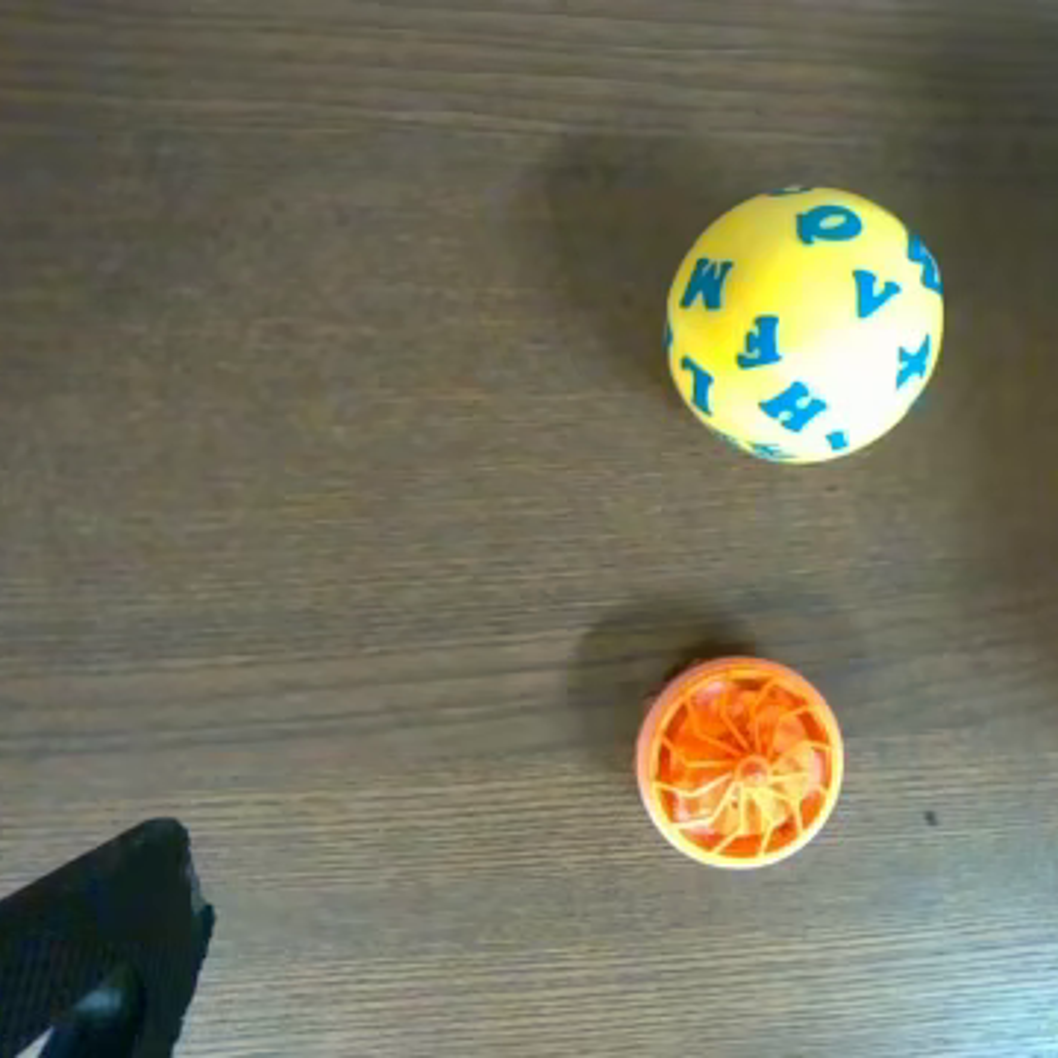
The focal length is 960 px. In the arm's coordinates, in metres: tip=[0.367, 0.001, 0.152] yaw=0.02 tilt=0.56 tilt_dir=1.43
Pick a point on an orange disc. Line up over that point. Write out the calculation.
Orange disc: pixel (736, 747)
Spot straight below the gripper: (596, 713)
Offset right in the picture: about 0.033 m
Offset up in the picture: about -0.006 m
Picture right, in the arm's axes = (cos(yaw), sin(yaw)) = (cos(0.02), sin(0.02)) = (1.000, 0.020)
Picture up, in the arm's axes = (-sin(yaw), cos(yaw)) = (-0.020, 1.000)
Move = offset right * picture right + offset up * picture up = 0.033 * (1.000, 0.020) + (-0.006) * (-0.020, 1.000) = (0.033, -0.005) m
Target = tip + move = (0.367, 0.001) + (0.033, -0.005) = (0.400, -0.004) m
Distance to move = sqrt(0.033^2 + (-0.005)^2) = 0.033 m
Already lined up (within 0.02 m)? 0.033 >= 0.02, so no
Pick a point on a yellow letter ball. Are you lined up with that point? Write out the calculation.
Yellow letter ball: pixel (809, 280)
Spot straight below the gripper: (596, 713)
Offset right in the picture: about 0.041 m
Offset up in the picture: about 0.098 m
Picture right, in the arm's axes = (cos(yaw), sin(yaw)) = (cos(0.02), sin(0.02)) = (1.000, 0.020)
Picture up, in the arm's axes = (-sin(yaw), cos(yaw)) = (-0.020, 1.000)
Move = offset right * picture right + offset up * picture up = 0.041 * (1.000, 0.020) + 0.098 * (-0.020, 1.000) = (0.039, 0.099) m
Target = tip + move = (0.367, 0.001) + (0.039, 0.099) = (0.406, 0.100) m
Distance to move = sqrt(0.039^2 + 0.099^2) = 0.106 m
Lined up (within 0.02 m)? 0.106 >= 0.02, so no
